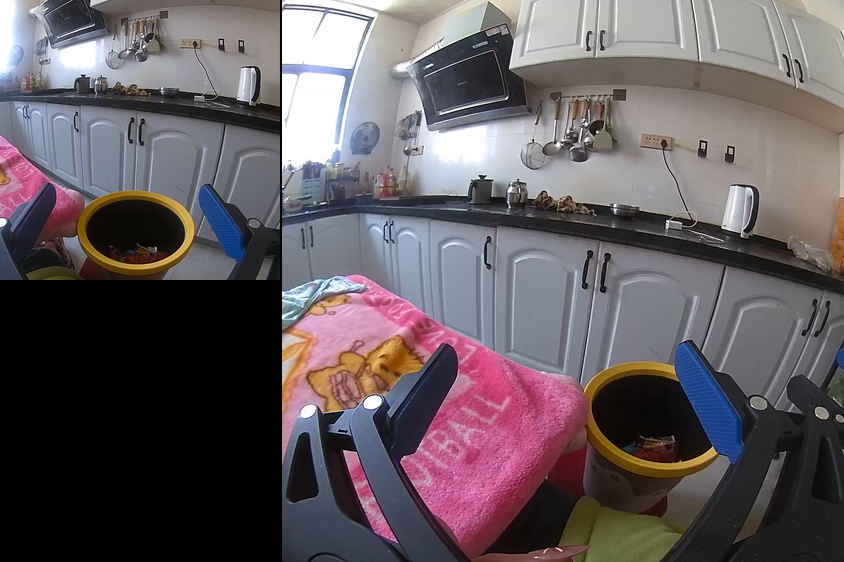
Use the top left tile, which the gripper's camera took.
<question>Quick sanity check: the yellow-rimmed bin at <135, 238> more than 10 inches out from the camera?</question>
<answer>yes</answer>
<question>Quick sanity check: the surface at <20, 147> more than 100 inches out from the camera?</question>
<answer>no</answer>
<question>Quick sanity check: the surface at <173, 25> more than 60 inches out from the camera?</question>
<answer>no</answer>
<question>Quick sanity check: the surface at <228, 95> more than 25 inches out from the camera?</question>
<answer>yes</answer>
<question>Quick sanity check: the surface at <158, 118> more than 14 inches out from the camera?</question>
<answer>yes</answer>
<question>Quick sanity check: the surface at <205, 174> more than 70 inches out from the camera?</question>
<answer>no</answer>
